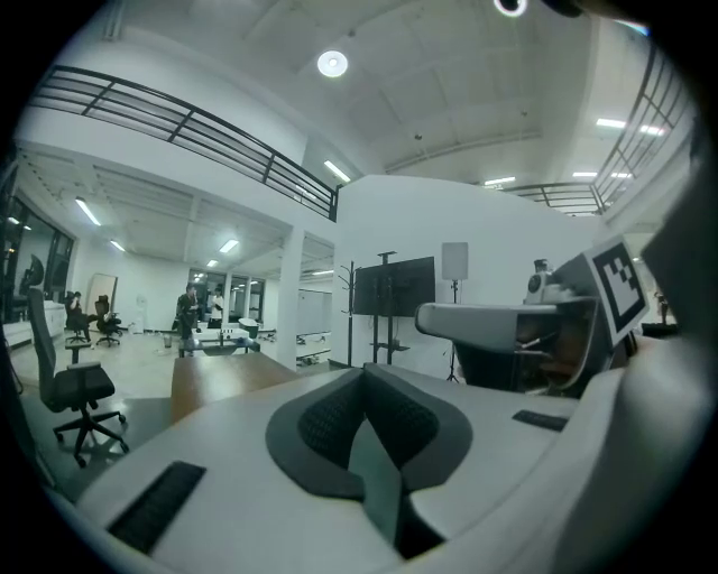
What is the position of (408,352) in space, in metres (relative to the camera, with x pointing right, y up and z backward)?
(0.638, -0.925, -2.150)

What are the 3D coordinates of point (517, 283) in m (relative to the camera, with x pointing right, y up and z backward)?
(1.866, 0.015, -1.602)

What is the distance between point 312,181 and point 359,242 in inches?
76.14

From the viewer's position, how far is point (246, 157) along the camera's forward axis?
1.969 metres

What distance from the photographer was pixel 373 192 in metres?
3.003

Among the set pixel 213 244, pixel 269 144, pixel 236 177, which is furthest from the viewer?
pixel 213 244

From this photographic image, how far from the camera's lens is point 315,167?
4738mm

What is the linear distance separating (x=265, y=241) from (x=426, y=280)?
3757 millimetres

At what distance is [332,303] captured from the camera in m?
3.125

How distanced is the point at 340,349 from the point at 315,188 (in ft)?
10.331

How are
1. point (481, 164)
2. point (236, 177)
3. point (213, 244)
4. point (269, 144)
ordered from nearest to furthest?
point (236, 177), point (269, 144), point (213, 244), point (481, 164)

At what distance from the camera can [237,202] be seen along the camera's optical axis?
1.796 m

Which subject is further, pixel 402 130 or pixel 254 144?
pixel 402 130

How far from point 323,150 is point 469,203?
4.392 m

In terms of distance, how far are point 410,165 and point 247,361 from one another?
723.0 centimetres

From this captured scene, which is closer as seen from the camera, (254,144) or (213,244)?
(254,144)

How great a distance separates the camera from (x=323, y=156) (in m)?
4.395

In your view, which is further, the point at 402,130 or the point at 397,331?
the point at 402,130

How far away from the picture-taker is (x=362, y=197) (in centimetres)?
312.3

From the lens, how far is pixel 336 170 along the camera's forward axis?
202.52 inches

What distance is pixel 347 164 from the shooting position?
409.8cm

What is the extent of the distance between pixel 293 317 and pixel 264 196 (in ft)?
6.159

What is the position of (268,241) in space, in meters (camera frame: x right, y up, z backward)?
(-2.259, 1.042, -3.745)
